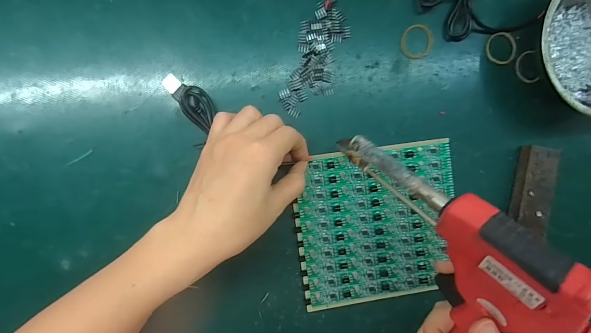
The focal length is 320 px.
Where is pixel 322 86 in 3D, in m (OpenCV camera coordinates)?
(0.024, -0.072, 0.287)

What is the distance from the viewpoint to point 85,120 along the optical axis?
0.27 meters

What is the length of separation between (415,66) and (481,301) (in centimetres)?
20.5

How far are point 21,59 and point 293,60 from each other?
0.22 m

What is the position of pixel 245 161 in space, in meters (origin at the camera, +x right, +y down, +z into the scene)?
(-0.033, -0.003, 0.211)

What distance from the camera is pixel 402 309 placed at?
0.30 meters

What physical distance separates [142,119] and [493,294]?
289 millimetres

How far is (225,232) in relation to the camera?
0.681 ft

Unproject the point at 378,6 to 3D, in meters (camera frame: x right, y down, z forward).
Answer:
(0.076, -0.146, 0.293)

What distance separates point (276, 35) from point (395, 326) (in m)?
0.29

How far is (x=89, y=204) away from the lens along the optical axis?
273 millimetres

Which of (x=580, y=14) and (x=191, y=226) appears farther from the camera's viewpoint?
(x=580, y=14)

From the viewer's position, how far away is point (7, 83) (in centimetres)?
26.3

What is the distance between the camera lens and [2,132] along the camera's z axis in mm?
264

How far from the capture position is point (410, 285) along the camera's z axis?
29.6 centimetres

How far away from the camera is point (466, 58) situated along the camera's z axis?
0.30 metres

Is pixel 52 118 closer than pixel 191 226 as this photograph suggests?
No

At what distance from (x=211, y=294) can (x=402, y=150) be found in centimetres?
22.1

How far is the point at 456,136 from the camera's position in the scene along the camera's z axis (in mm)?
299

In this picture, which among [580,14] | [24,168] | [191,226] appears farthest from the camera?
[580,14]

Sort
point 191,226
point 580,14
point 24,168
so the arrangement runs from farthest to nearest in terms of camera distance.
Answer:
point 580,14 > point 24,168 > point 191,226

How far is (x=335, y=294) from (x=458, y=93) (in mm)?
220

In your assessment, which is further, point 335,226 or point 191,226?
point 335,226
